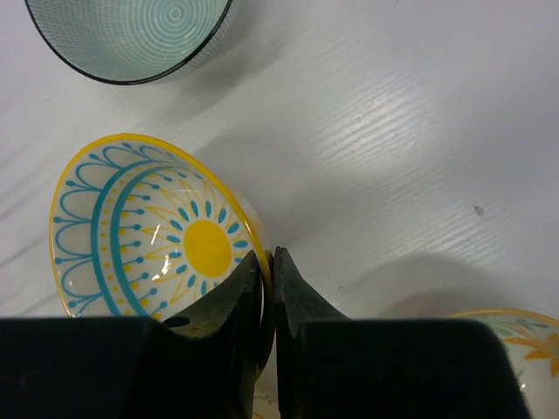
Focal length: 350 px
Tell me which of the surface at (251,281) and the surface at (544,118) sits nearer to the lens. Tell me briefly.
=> Going with the surface at (251,281).
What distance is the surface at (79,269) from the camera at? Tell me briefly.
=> Looks like 6.7 inches.
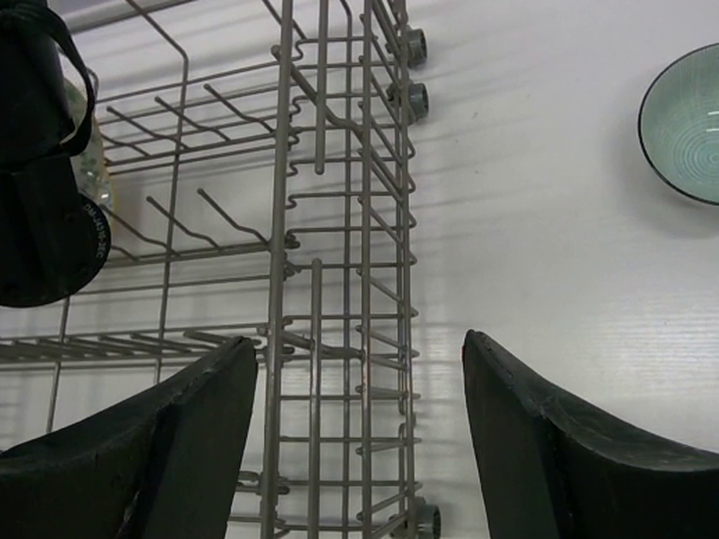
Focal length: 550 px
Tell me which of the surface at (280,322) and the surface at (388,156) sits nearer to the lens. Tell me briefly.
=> Going with the surface at (280,322).
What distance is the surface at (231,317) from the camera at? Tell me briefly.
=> Looks like 18.4 inches.
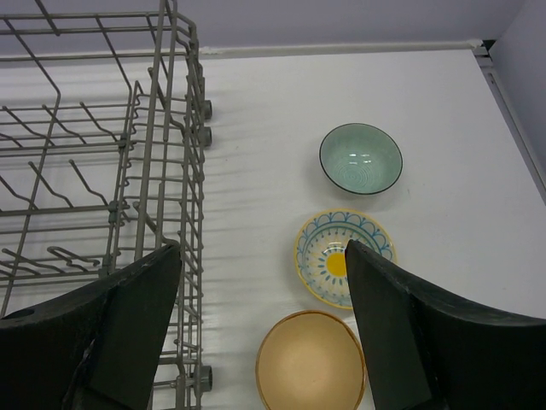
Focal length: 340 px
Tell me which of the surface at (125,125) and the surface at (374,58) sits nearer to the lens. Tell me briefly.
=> Going with the surface at (125,125).
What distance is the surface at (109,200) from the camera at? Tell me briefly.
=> Looks like 18.2 inches.
